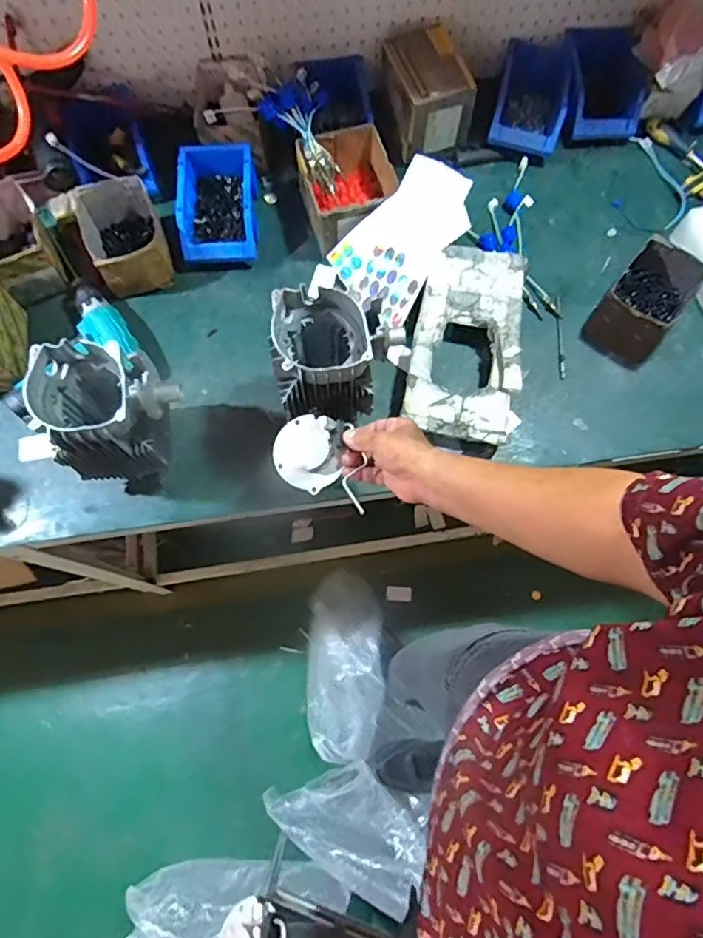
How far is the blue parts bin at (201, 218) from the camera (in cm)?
88.9
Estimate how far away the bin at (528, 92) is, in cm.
95.4
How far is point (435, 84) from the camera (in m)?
0.87
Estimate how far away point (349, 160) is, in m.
0.83
